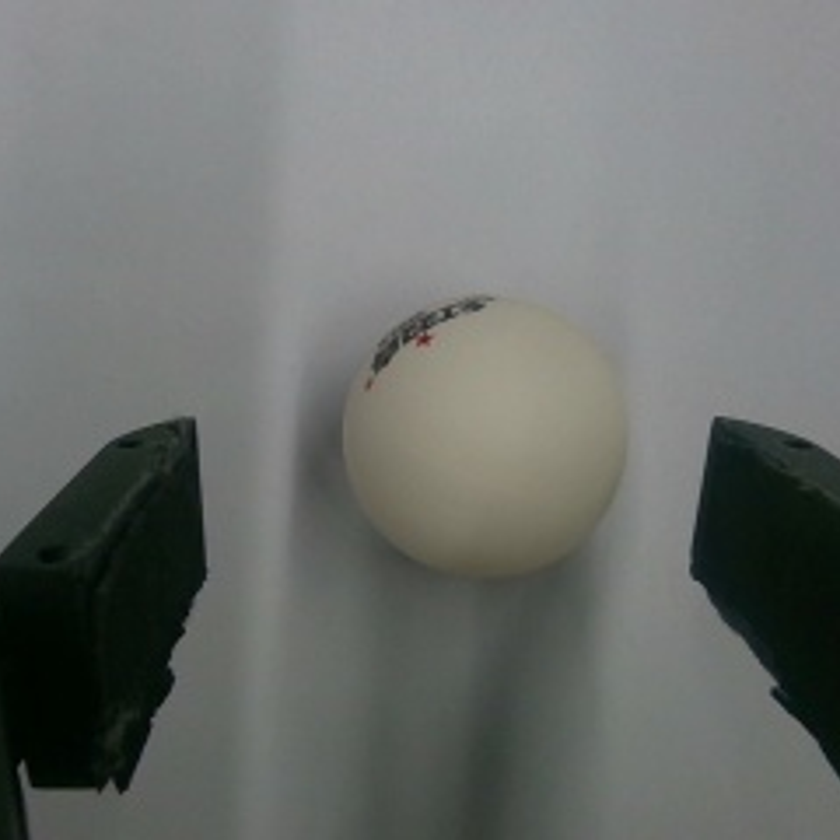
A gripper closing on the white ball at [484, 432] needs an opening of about 37 mm.
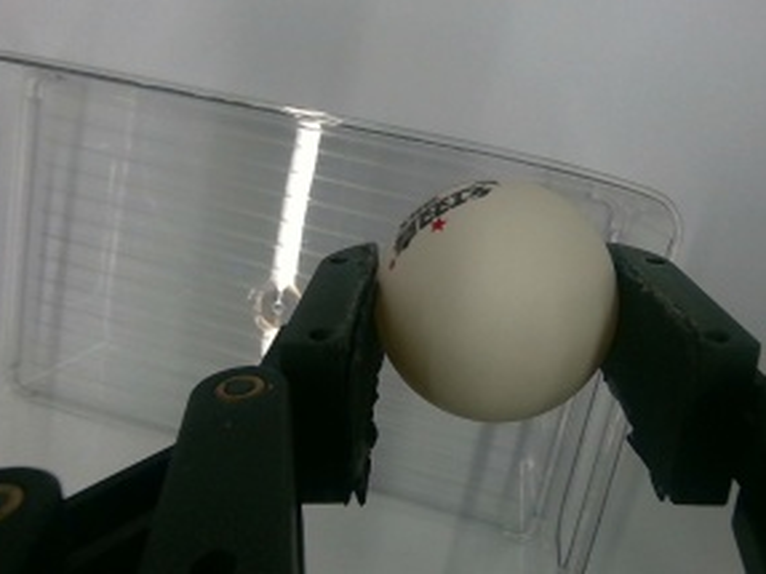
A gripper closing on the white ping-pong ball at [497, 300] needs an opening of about 37 mm.
